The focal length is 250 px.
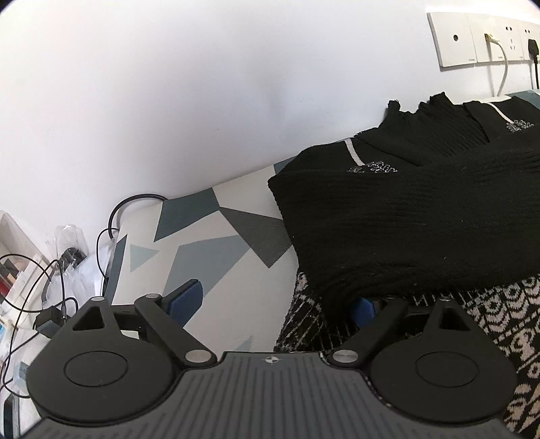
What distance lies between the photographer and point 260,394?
47 millimetres

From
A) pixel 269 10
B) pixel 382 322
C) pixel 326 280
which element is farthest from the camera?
pixel 269 10

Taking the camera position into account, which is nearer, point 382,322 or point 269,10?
point 382,322

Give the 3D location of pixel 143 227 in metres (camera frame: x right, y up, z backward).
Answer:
(-0.208, -0.004, -0.373)

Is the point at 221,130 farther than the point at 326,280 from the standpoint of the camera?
Yes

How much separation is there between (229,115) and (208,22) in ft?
0.450

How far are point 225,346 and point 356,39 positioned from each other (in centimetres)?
37.9

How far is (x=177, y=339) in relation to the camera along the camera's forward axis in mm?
68

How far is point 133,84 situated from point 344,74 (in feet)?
0.965

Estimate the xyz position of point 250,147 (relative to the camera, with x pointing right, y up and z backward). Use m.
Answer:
(-0.031, 0.111, -0.352)

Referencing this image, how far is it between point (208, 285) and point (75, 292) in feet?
0.923

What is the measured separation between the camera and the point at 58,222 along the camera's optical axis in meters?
0.405

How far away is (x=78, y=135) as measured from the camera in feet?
1.011

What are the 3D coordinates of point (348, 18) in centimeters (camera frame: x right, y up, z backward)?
(10.0, 27.0, -23.8)

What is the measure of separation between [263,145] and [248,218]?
12.9 cm

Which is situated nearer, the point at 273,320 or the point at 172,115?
the point at 273,320

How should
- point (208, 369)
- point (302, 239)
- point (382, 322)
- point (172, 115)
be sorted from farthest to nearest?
1. point (172, 115)
2. point (302, 239)
3. point (382, 322)
4. point (208, 369)

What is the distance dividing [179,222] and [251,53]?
250 millimetres

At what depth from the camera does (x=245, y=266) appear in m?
0.228

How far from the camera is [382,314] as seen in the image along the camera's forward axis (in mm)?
83

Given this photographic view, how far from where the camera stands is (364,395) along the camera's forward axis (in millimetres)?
45

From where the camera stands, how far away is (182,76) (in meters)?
0.282

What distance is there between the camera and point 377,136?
28.7cm
